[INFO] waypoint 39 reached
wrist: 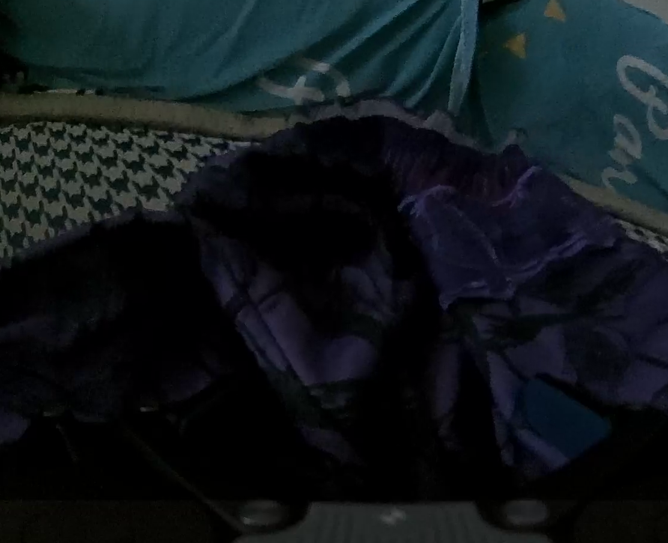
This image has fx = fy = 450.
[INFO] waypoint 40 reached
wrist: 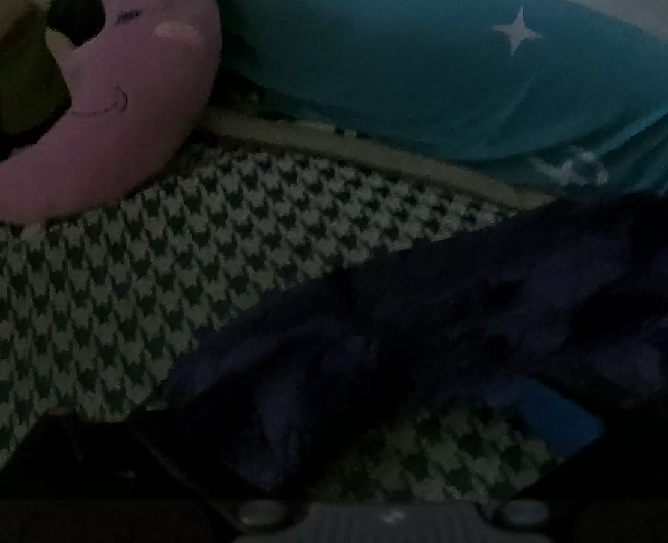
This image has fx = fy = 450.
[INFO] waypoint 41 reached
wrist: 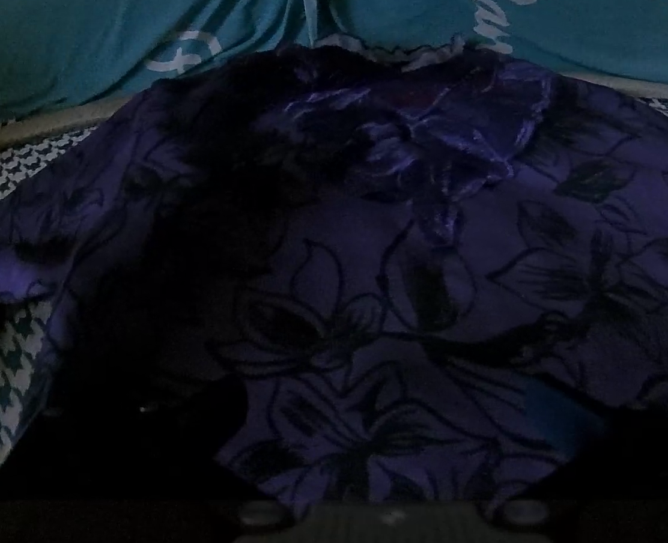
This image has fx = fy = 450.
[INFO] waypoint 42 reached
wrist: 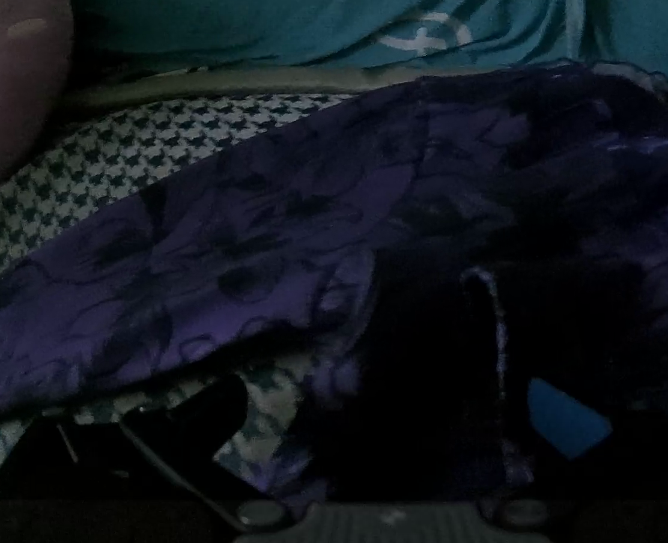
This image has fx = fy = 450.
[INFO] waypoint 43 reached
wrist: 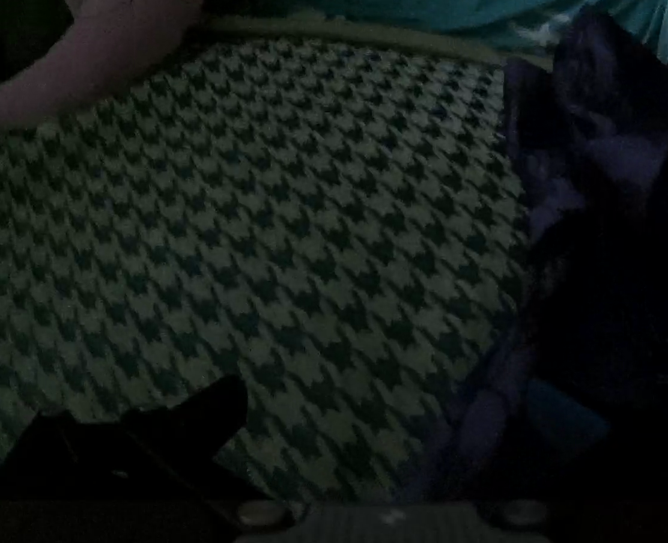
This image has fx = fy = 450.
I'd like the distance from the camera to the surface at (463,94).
Around 32.0 centimeters
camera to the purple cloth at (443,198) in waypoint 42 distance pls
Around 19.4 centimeters
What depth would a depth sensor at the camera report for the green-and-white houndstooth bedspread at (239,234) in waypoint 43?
Around 25.4 centimeters
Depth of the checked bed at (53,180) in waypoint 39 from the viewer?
Around 27.5 centimeters
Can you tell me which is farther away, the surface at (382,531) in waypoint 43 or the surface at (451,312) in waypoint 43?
The surface at (451,312) in waypoint 43
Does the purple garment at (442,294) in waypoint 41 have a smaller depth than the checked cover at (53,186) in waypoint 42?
Yes
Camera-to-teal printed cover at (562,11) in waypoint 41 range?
Around 32.5 centimeters
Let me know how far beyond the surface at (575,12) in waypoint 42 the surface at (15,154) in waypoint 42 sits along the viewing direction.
Around 4.7 centimeters
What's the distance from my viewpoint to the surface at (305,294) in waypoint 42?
Around 17.4 centimeters
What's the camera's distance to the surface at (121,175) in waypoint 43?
Around 29.0 centimeters
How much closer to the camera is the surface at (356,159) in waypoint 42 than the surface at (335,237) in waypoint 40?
7.6 centimeters
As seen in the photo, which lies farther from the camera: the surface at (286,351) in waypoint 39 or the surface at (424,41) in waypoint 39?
The surface at (424,41) in waypoint 39
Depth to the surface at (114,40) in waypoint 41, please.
Around 33.3 centimeters
